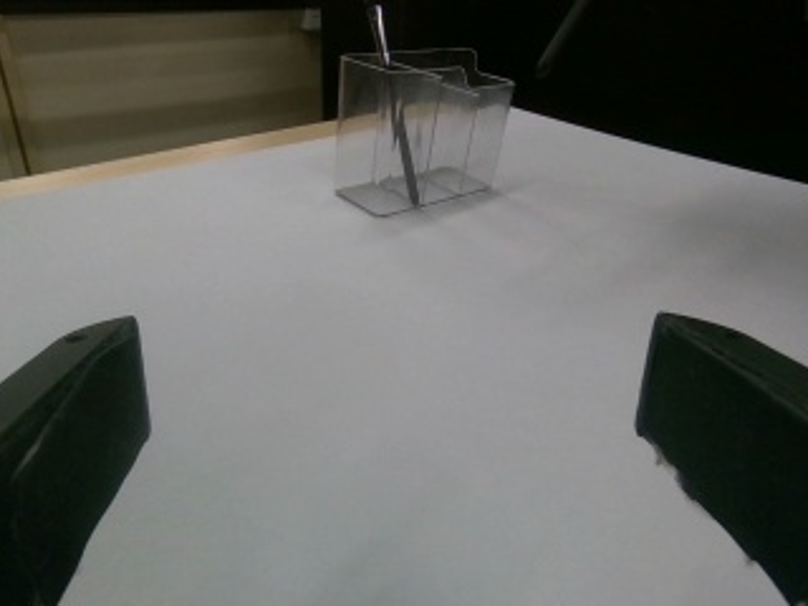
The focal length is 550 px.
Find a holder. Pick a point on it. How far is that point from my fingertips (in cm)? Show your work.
Where the fingertips would meet: pixel (385, 339), depth ~ 11.4 cm
Holder: pixel (425, 107), depth ~ 36.6 cm
Forward = object depth - fingertip depth = 36.6 - 11.4 = 25.2 cm
Right of the fingertips ~ 4.8 cm
Down from the fingertips ~ -13.9 cm
Total distance = sqrt(forward**2 + right**2 + down**2) = sqrt(25.2**2 + 4.8**2 + (-13.9)**2) = 29.2 cm
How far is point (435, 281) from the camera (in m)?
0.33
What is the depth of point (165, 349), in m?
0.26
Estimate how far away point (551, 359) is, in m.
0.27
